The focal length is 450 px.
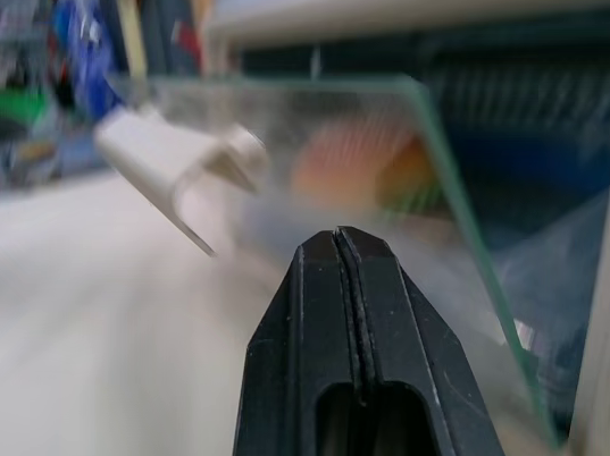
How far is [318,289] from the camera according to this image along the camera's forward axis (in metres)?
0.07

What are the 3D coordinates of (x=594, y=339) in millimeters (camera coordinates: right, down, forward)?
(85, 33, 130)

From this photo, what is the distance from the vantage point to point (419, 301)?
70mm

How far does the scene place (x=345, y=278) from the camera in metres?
0.07

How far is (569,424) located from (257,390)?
13.3 centimetres

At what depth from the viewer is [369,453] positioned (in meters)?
0.06

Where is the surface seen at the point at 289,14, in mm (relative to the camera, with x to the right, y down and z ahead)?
(-8, -105, 218)

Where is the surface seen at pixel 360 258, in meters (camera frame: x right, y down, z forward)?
(0.009, 0.005, 0.075)

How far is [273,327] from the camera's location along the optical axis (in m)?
0.07

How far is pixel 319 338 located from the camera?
0.06m

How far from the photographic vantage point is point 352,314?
6.7 centimetres

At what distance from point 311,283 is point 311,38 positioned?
19.0 cm

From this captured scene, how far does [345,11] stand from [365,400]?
0.592 ft

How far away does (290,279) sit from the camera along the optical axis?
7.4 cm

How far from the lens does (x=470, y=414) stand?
5.7 centimetres

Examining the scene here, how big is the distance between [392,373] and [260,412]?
0.058 feet
